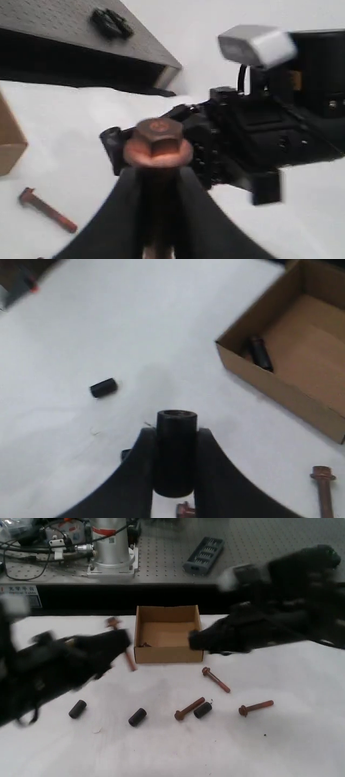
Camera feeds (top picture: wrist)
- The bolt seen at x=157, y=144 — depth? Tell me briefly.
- 99 mm.
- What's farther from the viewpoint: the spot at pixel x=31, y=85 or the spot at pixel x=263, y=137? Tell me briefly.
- The spot at pixel x=31, y=85 is the more distant one.
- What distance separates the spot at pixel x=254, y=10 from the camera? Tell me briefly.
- Around 848 mm.
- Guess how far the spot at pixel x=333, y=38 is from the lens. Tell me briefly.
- Around 265 mm.
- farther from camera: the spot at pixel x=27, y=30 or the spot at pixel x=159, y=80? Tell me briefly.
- The spot at pixel x=159, y=80 lies farther out.
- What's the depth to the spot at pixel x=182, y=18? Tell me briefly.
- Close to 966 mm.
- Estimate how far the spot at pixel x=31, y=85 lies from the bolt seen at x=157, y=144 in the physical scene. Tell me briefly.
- Around 524 mm.
